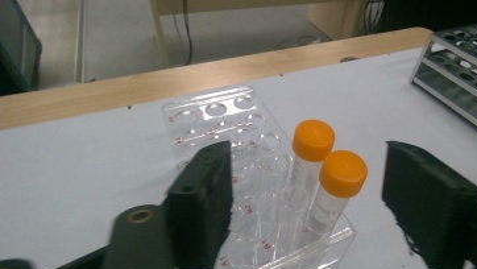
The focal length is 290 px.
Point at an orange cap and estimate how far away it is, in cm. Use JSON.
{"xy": [315, 136], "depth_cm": 14.3}
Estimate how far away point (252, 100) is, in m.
0.241
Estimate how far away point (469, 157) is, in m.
0.316
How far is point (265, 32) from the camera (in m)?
2.031
